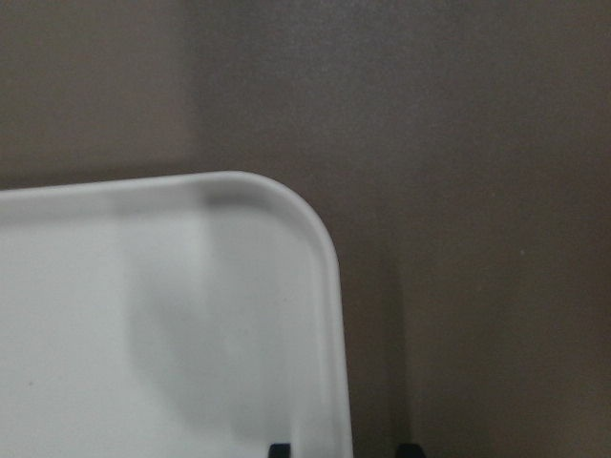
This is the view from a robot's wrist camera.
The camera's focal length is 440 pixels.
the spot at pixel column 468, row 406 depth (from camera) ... 15.1 centimetres
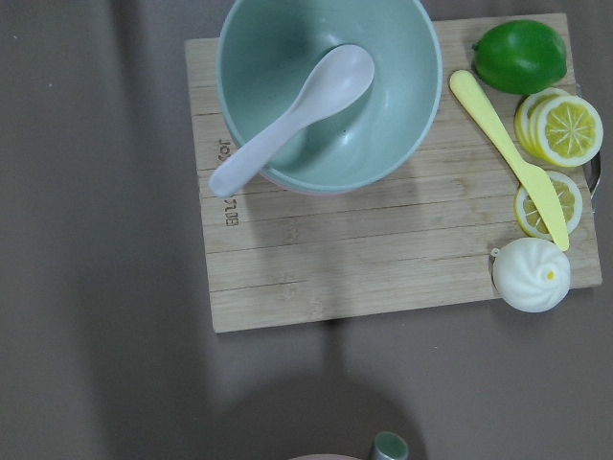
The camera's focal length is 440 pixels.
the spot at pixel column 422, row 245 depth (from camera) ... 36.9 centimetres
